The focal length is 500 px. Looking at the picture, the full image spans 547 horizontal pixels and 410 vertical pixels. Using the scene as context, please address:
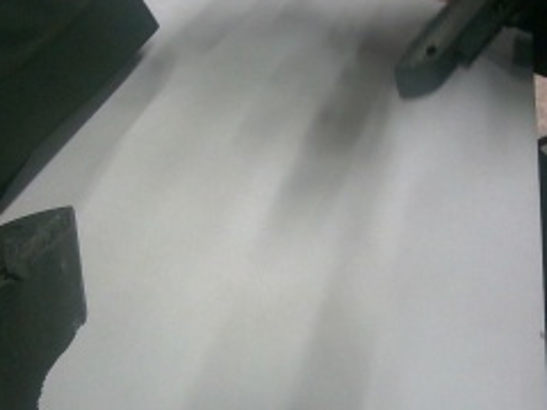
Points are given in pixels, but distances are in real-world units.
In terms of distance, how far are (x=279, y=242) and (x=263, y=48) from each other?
0.117 m

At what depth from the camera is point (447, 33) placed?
14.8 centimetres

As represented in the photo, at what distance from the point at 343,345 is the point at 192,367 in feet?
0.162

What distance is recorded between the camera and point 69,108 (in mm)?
178

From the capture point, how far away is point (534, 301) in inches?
7.54

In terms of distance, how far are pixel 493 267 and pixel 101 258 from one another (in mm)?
149

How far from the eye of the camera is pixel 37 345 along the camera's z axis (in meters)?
0.075

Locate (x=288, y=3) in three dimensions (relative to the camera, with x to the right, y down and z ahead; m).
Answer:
(0.009, -0.116, 0.284)

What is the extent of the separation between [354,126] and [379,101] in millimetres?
26

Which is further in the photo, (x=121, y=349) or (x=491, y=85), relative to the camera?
(x=491, y=85)

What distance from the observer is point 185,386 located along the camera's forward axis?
0.142 m

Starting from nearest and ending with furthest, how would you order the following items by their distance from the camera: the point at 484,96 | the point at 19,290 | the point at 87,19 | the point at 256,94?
1. the point at 19,290
2. the point at 87,19
3. the point at 256,94
4. the point at 484,96

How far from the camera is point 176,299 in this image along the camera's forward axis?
15.8 cm

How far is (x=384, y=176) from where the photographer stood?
21.6 cm

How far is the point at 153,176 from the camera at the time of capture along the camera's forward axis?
0.611 feet

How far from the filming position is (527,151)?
252 mm

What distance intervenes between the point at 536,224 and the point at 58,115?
0.665ft

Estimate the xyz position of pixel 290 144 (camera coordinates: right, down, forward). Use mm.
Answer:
(7, -26, 214)

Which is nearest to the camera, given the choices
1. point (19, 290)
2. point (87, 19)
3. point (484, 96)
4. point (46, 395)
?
point (19, 290)

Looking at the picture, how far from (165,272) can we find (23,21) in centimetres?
10.6

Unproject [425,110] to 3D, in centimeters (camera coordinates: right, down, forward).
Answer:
(7.8, -4.8, 25.3)

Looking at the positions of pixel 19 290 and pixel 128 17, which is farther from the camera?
pixel 128 17
